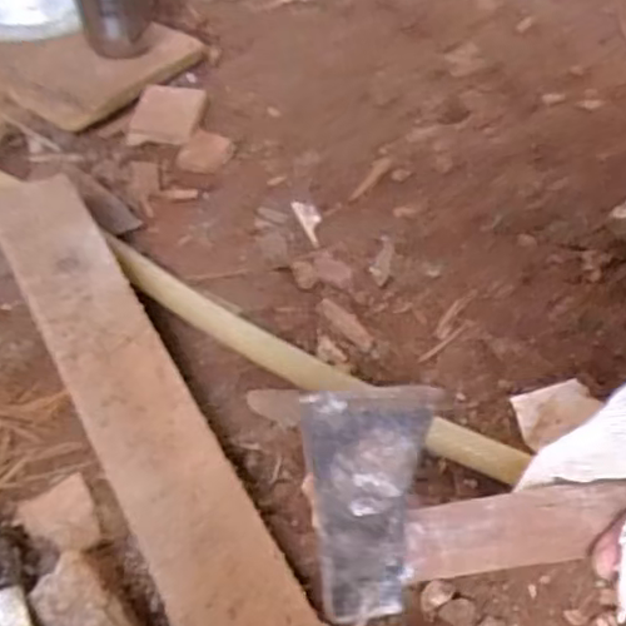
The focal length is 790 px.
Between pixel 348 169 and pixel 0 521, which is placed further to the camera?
pixel 348 169

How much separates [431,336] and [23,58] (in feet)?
1.464

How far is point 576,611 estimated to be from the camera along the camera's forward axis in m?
0.400

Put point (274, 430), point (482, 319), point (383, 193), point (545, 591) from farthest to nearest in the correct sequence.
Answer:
point (383, 193), point (482, 319), point (274, 430), point (545, 591)

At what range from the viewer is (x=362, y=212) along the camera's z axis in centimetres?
62.2

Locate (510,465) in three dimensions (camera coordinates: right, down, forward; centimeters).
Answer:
(11.2, 8.7, 44.1)

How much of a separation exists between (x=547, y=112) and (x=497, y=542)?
480mm

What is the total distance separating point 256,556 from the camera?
0.378m

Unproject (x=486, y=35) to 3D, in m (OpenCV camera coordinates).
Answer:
(0.168, -0.268, 0.762)

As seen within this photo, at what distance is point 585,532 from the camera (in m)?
0.336

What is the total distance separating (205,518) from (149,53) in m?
0.483

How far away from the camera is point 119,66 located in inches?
28.40

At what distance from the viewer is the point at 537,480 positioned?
0.354 meters

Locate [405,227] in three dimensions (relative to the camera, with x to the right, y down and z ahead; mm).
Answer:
(71, -65, 603)

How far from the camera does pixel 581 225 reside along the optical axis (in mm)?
603

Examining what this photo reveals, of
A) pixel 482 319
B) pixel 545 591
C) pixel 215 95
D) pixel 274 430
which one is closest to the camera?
pixel 545 591

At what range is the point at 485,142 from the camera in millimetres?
669

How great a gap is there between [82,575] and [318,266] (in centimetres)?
26.5

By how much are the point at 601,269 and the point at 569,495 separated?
276mm

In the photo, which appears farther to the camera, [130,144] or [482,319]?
[130,144]

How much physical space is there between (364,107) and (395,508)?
465mm

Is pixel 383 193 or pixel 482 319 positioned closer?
pixel 482 319

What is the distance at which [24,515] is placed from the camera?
1.442 ft
